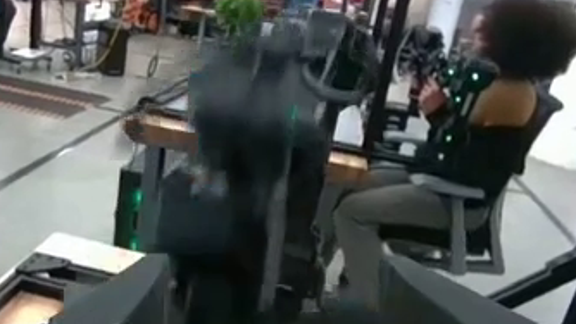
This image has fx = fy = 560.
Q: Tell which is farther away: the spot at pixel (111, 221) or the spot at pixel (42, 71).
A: Ranking the spot at pixel (111, 221) and the spot at pixel (42, 71) by depth, the farther comes out as the spot at pixel (42, 71).
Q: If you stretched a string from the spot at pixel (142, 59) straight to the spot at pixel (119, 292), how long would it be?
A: The Euclidean distance from the spot at pixel (142, 59) to the spot at pixel (119, 292) measures 5.73 meters.
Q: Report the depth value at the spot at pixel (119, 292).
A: The camera's distance to the spot at pixel (119, 292) comes out to 0.08 meters.
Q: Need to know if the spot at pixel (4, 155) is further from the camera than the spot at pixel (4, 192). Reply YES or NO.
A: YES
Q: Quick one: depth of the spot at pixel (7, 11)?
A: The spot at pixel (7, 11) sits 5.11 meters from the camera.
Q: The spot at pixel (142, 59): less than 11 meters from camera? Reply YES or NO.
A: YES
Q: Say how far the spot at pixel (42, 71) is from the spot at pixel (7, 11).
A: Going straight from the spot at pixel (42, 71) to the spot at pixel (7, 11) covers 0.64 meters.
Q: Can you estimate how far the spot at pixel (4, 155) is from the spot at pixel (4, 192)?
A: A straight line from the spot at pixel (4, 192) to the spot at pixel (4, 155) would be 0.56 meters long.
